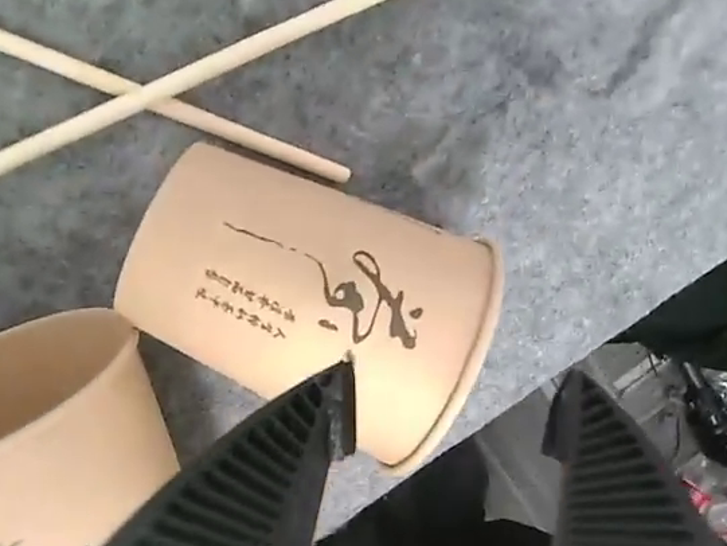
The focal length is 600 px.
| spatial distance pixel column 28, row 166 to the loose cup @ column 307, row 299 | 10.2 centimeters |
| distance from pixel column 614, row 492 to pixel column 18, row 114 | 18.3 centimeters |
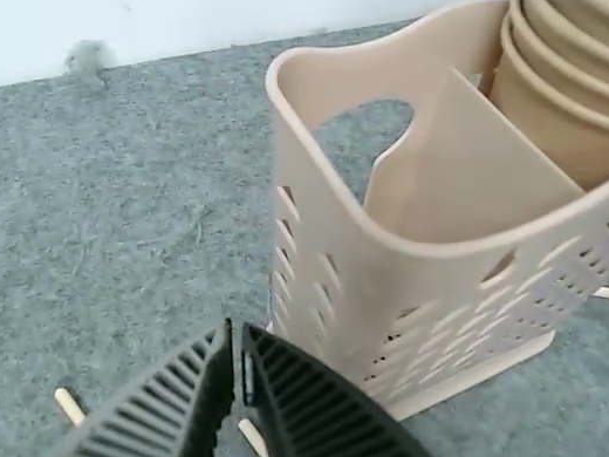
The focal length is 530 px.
| spatial distance pixel column 542, row 130 to the basket @ column 428, row 301 | 6.4 centimeters |
| distance from pixel column 384, row 134 to pixel column 109, row 123 | 17.8 centimeters |
